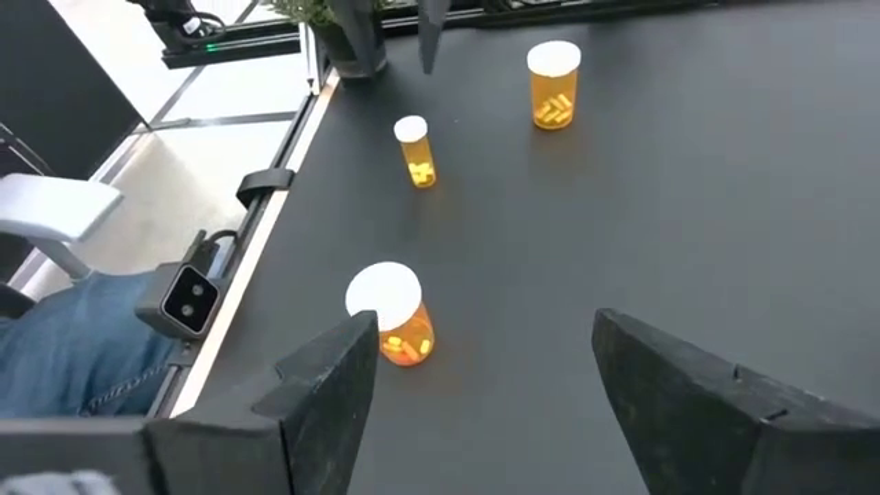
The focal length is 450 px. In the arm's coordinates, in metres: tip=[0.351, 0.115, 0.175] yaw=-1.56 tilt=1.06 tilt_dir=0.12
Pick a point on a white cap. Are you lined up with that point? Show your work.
White cap: pixel (382, 290)
Going straight down, the gripper lands at: (527, 487)
Error right in the image ≈ -0.070 m
Error up in the image ≈ 0.096 m
Image right, in the arm's axes = (cos(yaw), sin(yaw)) = (cos(-1.56), sin(-1.56)) = (0.011, -1.000)
Image up, in the arm's axes = (-sin(yaw), cos(yaw)) = (1.000, 0.011)
Move = error right * image right + error up * image up = -0.070 * (0.011, -1.000) + 0.096 * (1.000, 0.011) = (0.095, 0.071) m
New position = tip + move = (0.351, 0.115) + (0.095, 0.071) = (0.446, 0.186) m
Length of the move = sqrt(0.095^2 + 0.071^2) = 0.119 m
Lined up (within 0.02 m)? 0.119 >= 0.02, so no
